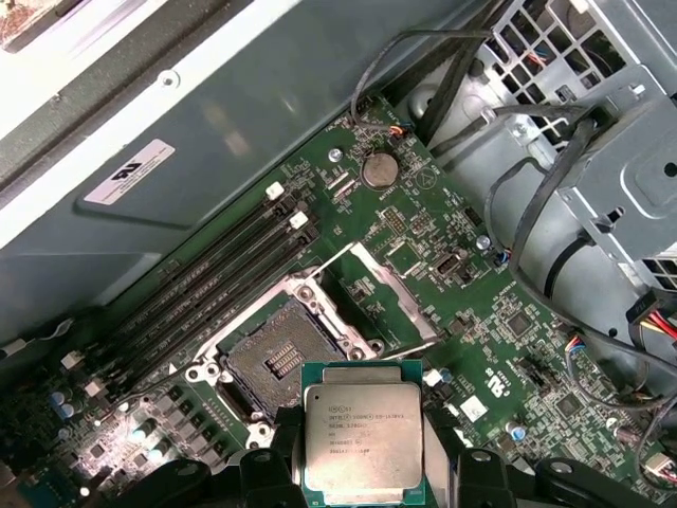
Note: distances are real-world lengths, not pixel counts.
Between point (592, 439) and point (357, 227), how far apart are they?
19.2 cm

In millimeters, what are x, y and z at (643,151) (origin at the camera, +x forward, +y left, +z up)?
(164, -121, 43)

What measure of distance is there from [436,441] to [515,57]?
204 mm

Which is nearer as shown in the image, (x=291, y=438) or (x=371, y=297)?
(x=291, y=438)

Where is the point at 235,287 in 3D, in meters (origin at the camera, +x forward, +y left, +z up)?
(0.245, 0.060, -0.016)

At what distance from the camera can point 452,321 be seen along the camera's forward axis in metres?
0.248

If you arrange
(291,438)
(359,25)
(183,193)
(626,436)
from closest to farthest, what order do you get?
1. (291,438)
2. (359,25)
3. (183,193)
4. (626,436)

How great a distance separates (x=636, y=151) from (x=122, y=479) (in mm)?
314

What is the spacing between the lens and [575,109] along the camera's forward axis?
204mm

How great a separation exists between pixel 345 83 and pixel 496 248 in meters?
0.118

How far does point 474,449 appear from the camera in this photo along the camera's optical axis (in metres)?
0.113

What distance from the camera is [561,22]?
0.604ft

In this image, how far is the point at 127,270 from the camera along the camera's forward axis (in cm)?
23.1

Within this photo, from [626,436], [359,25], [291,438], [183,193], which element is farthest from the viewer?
[626,436]

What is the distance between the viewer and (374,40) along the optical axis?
18.4 centimetres

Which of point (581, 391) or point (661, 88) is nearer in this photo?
point (661, 88)

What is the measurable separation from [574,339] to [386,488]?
0.147m

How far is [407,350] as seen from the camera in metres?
0.244

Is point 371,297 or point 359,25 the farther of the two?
point 371,297

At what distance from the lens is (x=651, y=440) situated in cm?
24.9

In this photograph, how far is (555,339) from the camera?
0.817ft

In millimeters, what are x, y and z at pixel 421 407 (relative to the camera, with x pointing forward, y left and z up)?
(147, -29, -52)

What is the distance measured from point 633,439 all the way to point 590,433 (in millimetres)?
23
